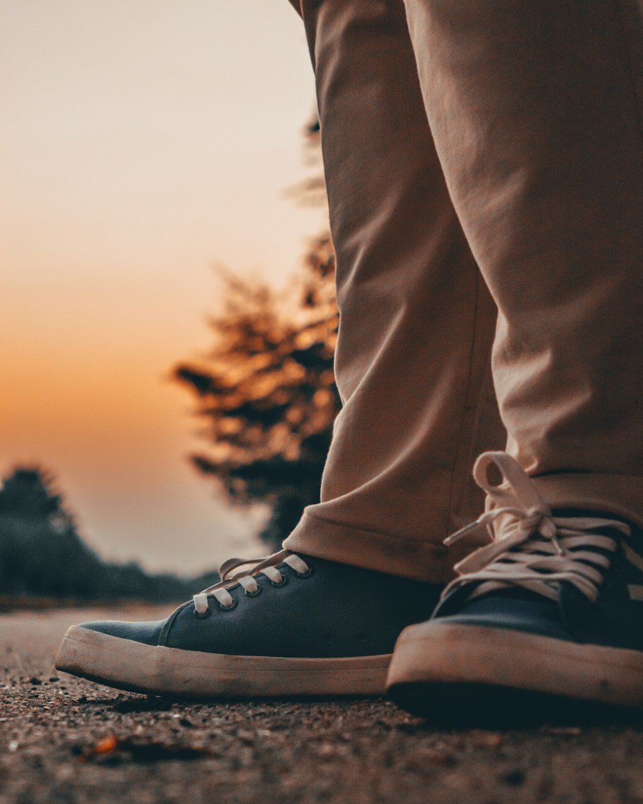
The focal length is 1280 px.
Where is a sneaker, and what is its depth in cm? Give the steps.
Location: (261, 634)
Edge pixels: (55, 663), (431, 608)
Apparent size = √((431 - 55)² + (663 - 608)²) = 380 px
Real size ≈ 24.2 cm
Depth = focal length × real size / apparent size = 1280 × 24.2 / 380 = 81.5 cm
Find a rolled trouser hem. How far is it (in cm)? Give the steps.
Location: (370, 550)
Edge pixels: (292, 532), (449, 568)
Apparent size = √((449 - 292)² + (568 - 532)²) = 161 px
Real size ≈ 10.4 cm
Depth = focal length × real size / apparent size = 1280 × 10.4 / 161 = 82.7 cm
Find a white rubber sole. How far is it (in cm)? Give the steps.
Location: (215, 669)
Edge pixels: (55, 659), (383, 681)
Apparent size = √((383 - 55)² + (681 - 659)²) = 329 px
Real size ≈ 20.7 cm
Depth = focal length × real size / apparent size = 1280 × 20.7 / 329 = 80.5 cm
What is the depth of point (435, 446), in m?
0.832
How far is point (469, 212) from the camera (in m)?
0.744
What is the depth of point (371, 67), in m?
0.888
